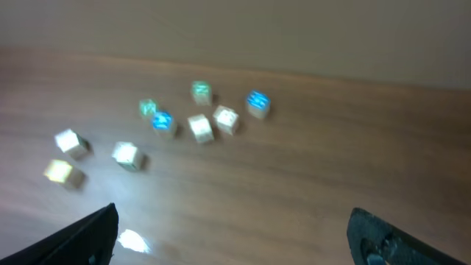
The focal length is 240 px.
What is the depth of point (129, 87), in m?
0.510
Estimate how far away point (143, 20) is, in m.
0.484
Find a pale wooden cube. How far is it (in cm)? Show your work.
Location: (226, 117)
Edge pixels: (213, 114), (238, 124)
Span in the image = √((238 − 213)² + (124 − 114)²) = 27 px
Physical span ≈ 4.8 cm
Distance = focal length × physical span / span in the image = 240 × 4.8 / 27 = 42.7 cm
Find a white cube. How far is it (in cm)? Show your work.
Location: (200, 125)
Edge pixels: (196, 115), (206, 142)
Span in the image = √((206 − 196)² + (142 − 115)²) = 29 px
Physical span ≈ 5.2 cm
Distance = focal length × physical span / span in the image = 240 × 5.2 / 29 = 43.0 cm
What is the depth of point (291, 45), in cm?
45.6
